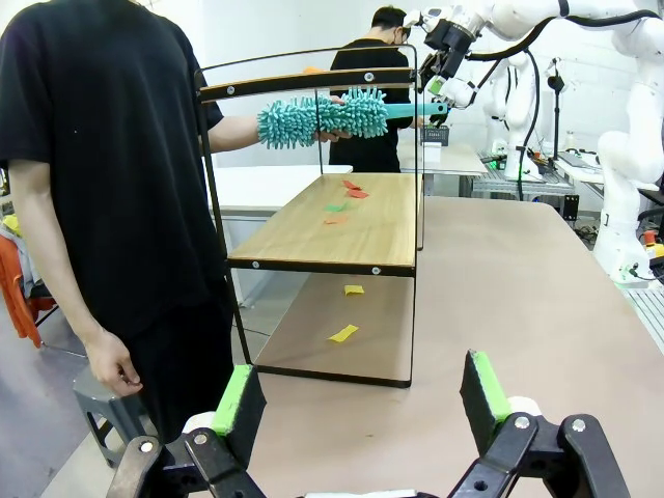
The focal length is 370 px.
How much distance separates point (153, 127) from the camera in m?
0.504

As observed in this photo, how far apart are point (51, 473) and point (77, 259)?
1320 mm

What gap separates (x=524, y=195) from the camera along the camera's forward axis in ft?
6.604

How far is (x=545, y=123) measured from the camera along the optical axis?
2.575 m

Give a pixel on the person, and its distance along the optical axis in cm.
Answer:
(105, 156), 44.9 cm

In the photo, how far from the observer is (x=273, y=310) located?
199.0 centimetres

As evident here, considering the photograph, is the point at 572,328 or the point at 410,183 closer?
the point at 572,328

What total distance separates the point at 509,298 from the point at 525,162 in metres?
1.805

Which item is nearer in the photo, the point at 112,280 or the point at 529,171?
the point at 112,280

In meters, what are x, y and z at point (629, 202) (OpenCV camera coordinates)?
(0.753, -0.166, 0.759)

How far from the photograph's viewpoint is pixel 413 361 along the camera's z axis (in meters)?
0.461

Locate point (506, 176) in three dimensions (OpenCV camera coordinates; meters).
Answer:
(0.979, -0.525, 2.002)

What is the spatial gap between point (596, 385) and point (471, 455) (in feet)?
0.661

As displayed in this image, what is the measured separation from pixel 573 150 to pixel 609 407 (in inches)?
110.90

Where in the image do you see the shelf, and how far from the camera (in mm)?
(342,222), 463 mm

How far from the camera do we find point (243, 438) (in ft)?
0.364

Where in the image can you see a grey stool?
(109, 398)

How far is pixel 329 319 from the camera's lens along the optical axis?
1.842ft

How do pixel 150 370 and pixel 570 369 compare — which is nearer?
pixel 570 369

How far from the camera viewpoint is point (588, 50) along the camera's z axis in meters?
2.563
